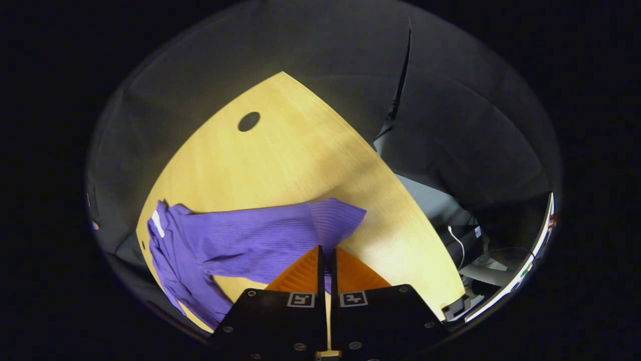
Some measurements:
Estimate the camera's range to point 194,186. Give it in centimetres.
28.1 cm
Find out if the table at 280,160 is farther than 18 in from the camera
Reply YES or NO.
NO
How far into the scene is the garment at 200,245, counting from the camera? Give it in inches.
9.2 in
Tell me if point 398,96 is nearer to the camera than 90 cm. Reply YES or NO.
YES
